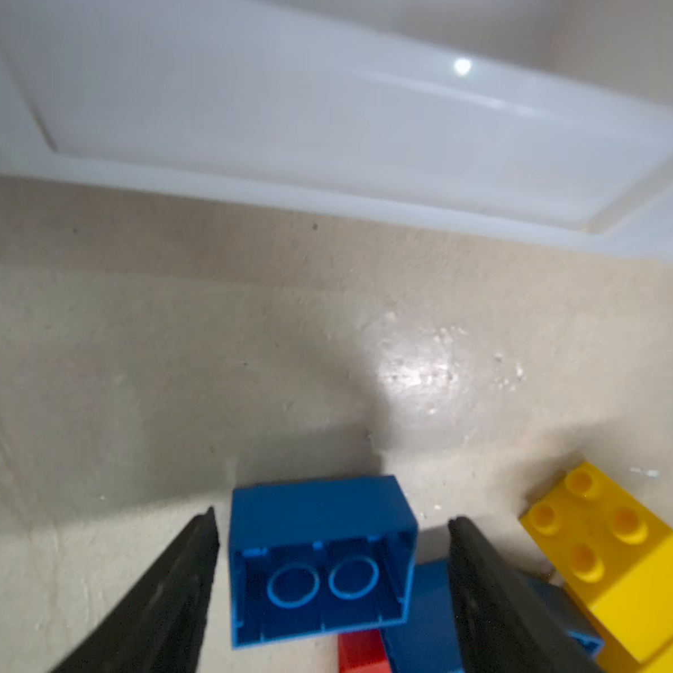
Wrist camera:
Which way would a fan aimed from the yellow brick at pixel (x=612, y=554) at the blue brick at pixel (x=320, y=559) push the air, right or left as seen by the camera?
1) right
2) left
2
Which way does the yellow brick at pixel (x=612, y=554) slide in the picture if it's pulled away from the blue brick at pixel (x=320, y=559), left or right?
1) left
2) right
2
